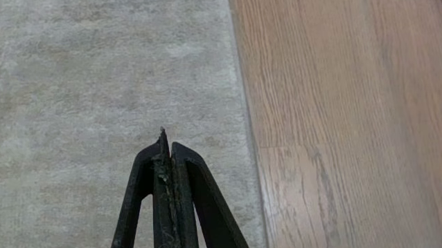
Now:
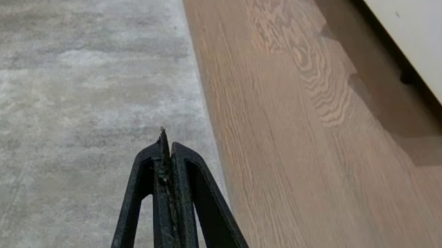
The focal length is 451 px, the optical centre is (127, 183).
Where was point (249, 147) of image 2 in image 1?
[270, 19]
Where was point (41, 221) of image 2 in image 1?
[28, 114]
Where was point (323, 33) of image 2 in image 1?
out of view
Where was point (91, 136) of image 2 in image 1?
[81, 6]
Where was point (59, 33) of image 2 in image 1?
out of view
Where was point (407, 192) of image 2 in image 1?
out of view
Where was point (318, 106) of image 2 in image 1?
out of view
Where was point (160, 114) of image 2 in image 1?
out of view
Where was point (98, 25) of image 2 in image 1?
out of view
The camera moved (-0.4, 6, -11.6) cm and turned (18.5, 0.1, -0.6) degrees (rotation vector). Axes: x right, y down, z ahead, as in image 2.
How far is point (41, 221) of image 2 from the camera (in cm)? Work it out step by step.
In image 1: (28, 114)
Lens distortion: small
Without the rotation = (28, 114) rotated by (-18.5, -0.1, 0.6) degrees = (27, 260)
Parallax in y = 260 - 221 = 39 px
Pixels from centre = 260 - 183 = 77 px
Depth = (focal length · move down - pixels from centre · move ahead) / parallax = (451 · 6 - 77 · (-11.6)) / 39 = (2706 - (-893.2)) / 39 = 3599.2 / 39 = 92.3 cm
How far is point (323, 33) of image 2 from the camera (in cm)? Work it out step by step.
In image 1: out of view, so can't triangulate
Depth by eye ≈ 133.1 cm
